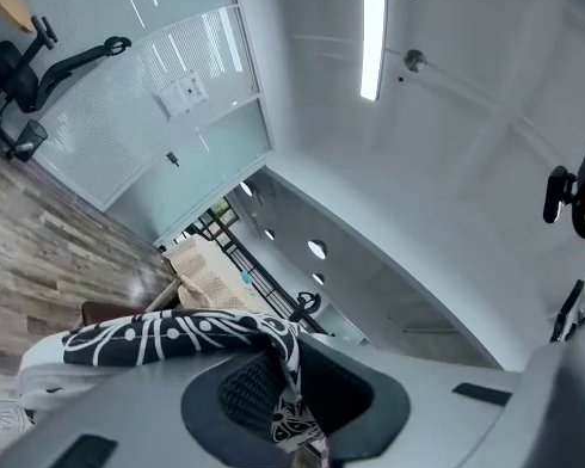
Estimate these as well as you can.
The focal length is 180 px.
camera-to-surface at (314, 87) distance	8 feet
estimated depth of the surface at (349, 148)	9 feet
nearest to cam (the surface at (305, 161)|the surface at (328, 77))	the surface at (328, 77)
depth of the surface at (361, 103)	7 feet
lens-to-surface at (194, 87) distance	5 feet
